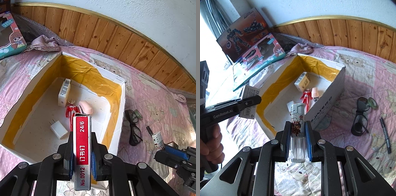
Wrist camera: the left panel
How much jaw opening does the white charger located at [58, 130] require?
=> Just about 32 mm.
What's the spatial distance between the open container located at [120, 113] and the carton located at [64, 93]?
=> About 166 mm apart.
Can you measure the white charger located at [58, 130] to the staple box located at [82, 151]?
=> They're about 215 mm apart.
